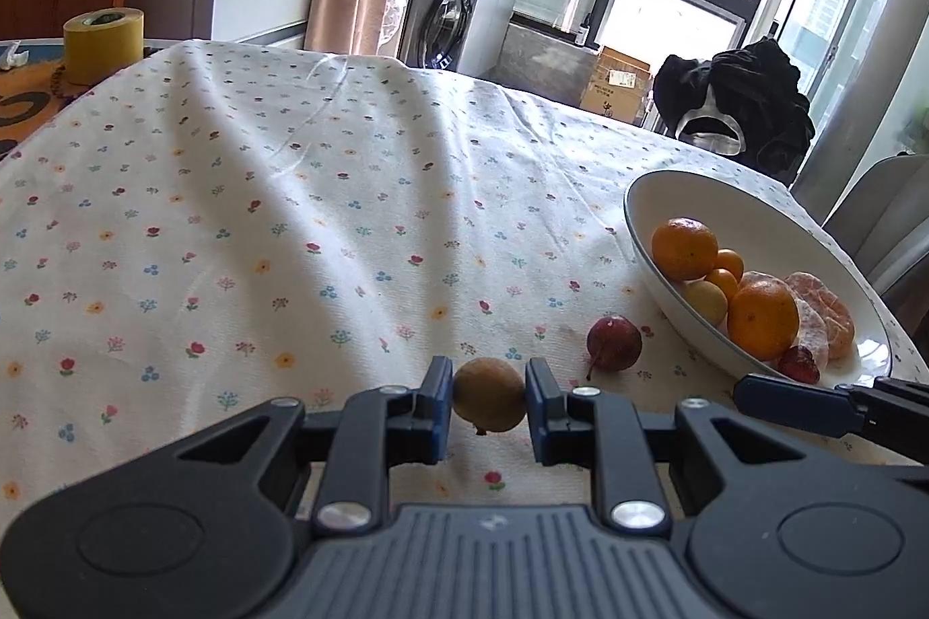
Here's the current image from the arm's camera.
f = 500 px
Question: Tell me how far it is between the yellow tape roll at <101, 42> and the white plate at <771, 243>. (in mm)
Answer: I'd say 562 mm.

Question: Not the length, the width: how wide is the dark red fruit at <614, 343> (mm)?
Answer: Somewhere near 24 mm.

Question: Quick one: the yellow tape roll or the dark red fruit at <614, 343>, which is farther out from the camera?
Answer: The yellow tape roll, I'd say.

